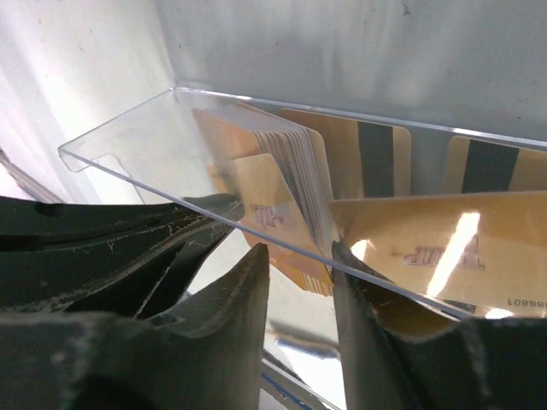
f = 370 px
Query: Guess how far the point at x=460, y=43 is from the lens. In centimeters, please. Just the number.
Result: 9.1
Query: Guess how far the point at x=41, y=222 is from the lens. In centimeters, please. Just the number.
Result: 12.1
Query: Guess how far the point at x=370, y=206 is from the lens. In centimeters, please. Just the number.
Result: 13.3
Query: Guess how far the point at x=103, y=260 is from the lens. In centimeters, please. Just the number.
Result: 12.4
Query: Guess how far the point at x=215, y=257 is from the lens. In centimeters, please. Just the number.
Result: 30.1
